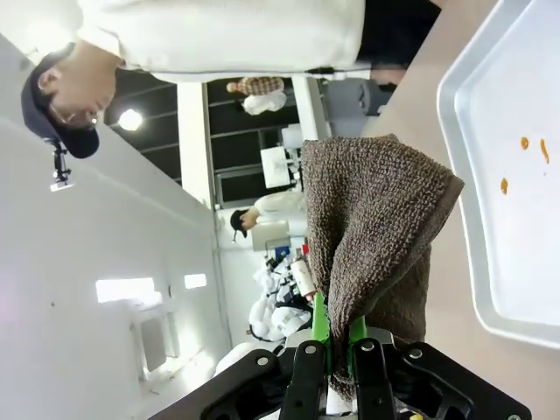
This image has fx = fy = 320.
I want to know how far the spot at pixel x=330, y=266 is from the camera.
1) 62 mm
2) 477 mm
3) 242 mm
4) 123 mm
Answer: 4)
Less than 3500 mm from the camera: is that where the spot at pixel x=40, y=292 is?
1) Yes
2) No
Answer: 1)
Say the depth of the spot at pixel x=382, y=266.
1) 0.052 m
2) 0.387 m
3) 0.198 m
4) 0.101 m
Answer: 4)
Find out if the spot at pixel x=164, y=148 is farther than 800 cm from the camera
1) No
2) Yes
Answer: 1)
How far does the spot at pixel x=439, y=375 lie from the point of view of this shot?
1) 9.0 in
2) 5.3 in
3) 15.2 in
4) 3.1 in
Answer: 4)
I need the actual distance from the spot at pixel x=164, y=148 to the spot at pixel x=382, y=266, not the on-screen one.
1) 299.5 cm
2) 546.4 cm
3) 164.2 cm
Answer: 2)
